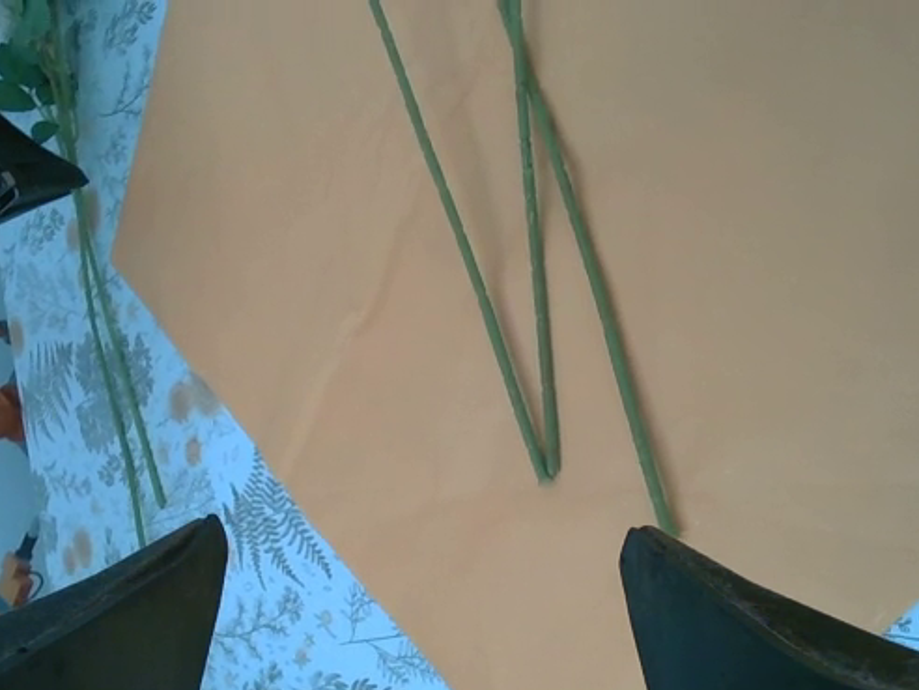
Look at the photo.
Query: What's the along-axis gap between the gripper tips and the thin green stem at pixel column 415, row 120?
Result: around 27.3 cm
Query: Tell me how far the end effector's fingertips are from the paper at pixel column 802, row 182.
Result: around 19.8 cm
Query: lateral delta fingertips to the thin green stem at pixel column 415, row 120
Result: left 0.7 cm
